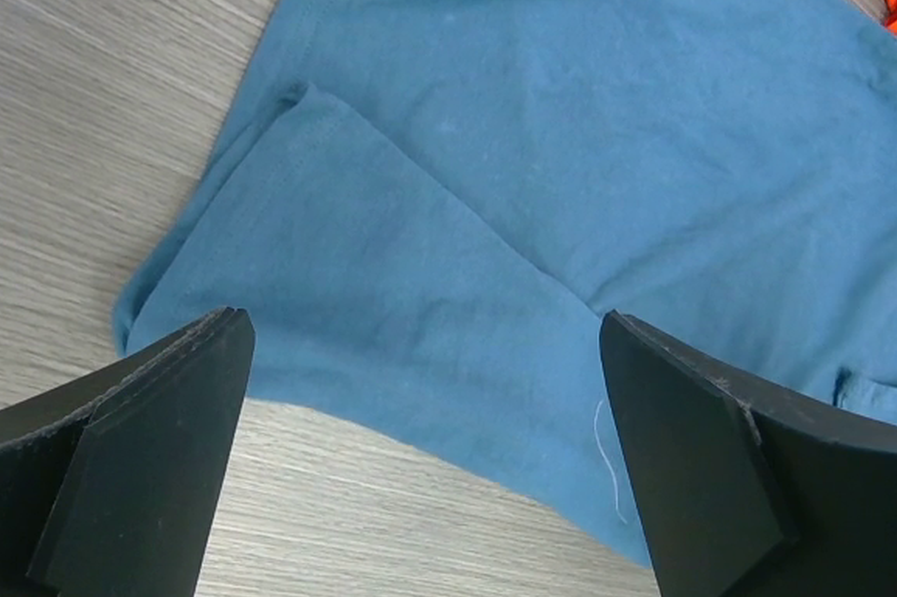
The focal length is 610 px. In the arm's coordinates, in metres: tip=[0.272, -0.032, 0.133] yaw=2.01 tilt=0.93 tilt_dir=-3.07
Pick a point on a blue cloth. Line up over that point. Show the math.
Blue cloth: pixel (539, 103)
Spot straight below the gripper: (310, 287)
Gap right in the image ≈ 0.116 m
Gap up in the image ≈ 0.086 m
Image right, in the arm's axes = (cos(yaw), sin(yaw)) = (cos(2.01), sin(2.01)) = (-0.425, 0.905)
Image up, in the arm's axes = (-sin(yaw), cos(yaw)) = (-0.905, -0.425)
Move = gap right × image right + gap up × image up = 0.116 × (-0.425, 0.905) + 0.086 × (-0.905, -0.425) = (-0.127, 0.068) m
Target = tip + move = (0.272, -0.032) + (-0.127, 0.068) = (0.145, 0.036) m
Distance to move = √((-0.127)² + 0.068²) = 0.144 m
Lined up before moving (within 0.02 m)? 0.144 ≥ 0.02, so no
